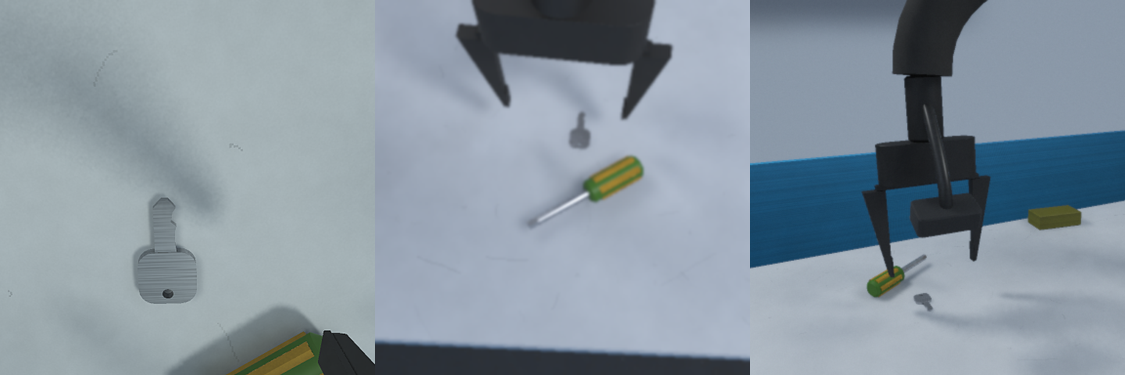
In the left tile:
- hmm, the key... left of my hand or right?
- right
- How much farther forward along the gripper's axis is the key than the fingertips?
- about 1.7 in
